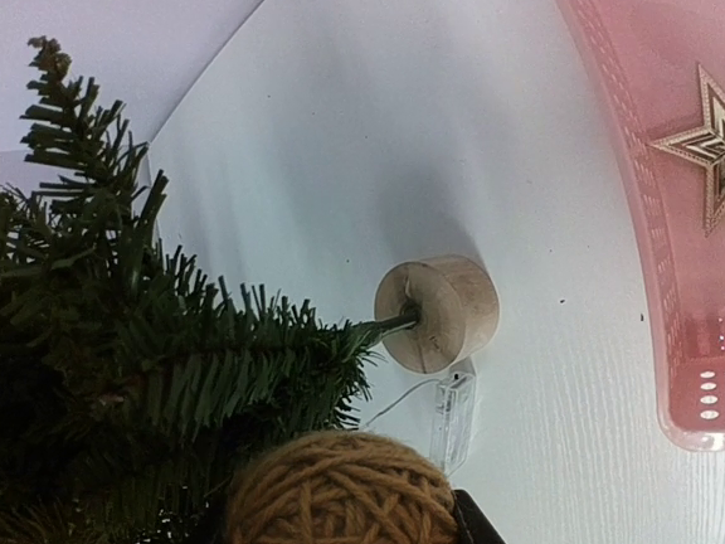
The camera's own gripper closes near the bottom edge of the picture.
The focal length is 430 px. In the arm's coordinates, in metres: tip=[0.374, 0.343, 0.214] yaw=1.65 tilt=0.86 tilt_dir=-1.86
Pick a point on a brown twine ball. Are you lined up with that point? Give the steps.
Brown twine ball: at (341, 513)
Going straight down, the gripper lands at: (342, 517)
Offset right in the picture ≈ 0.012 m
Offset up in the picture ≈ 0.015 m
Picture right, in the arm's axes = (cos(yaw), sin(yaw)) = (cos(1.65), sin(1.65)) = (-0.079, 0.997)
Picture up, in the arm's axes = (-sin(yaw), cos(yaw)) = (-0.997, -0.079)
Move = offset right × picture right + offset up × picture up = 0.012 × (-0.079, 0.997) + 0.015 × (-0.997, -0.079) = (-0.016, 0.011) m
New position = tip + move = (0.374, 0.343) + (-0.016, 0.011) = (0.358, 0.354) m
Length of the move = √((-0.016)² + 0.011²) = 0.019 m
Lined up (within 0.02 m)? 0.019 < 0.02, so yes
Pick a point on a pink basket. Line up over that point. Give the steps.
Pink basket: at (643, 43)
Going straight down, the gripper lands at: (342, 517)
Offset right in the picture ≈ 0.033 m
Offset up in the picture ≈ 0.176 m
Picture right, in the arm's axes = (cos(yaw), sin(yaw)) = (cos(1.65), sin(1.65)) = (-0.079, 0.997)
Picture up, in the arm's axes = (-sin(yaw), cos(yaw)) = (-0.997, -0.079)
Move = offset right × picture right + offset up × picture up = 0.033 × (-0.079, 0.997) + 0.176 × (-0.997, -0.079) = (-0.178, 0.019) m
New position = tip + move = (0.374, 0.343) + (-0.178, 0.019) = (0.196, 0.362) m
Length of the move = √((-0.178)² + 0.019²) = 0.179 m
Already lined up (within 0.02 m)? 0.179 ≥ 0.02, so no
